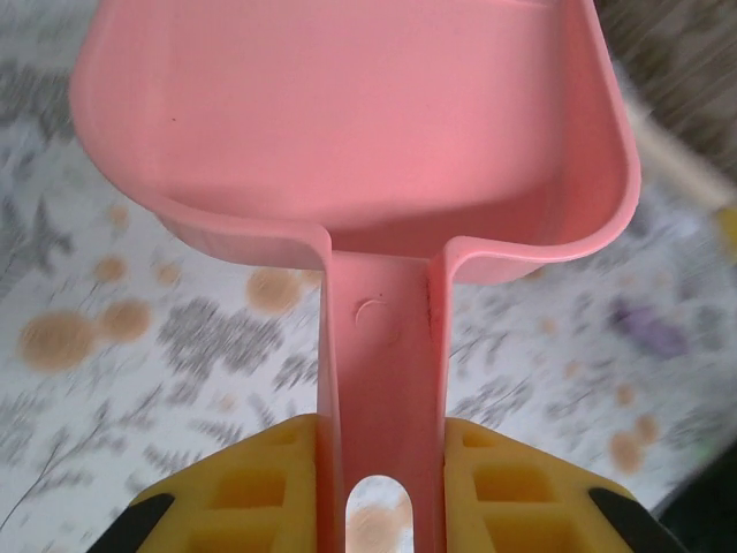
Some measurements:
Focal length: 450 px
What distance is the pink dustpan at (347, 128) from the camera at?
13.7 cm
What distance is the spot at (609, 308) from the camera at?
48.2 cm
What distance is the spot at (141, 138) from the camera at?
11.9 cm
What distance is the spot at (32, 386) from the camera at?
27.8 cm
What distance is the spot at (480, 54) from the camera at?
15.1 cm
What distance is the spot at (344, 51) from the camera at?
14.4 cm
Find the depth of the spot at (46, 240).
30.9 cm
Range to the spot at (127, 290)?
31.7 cm
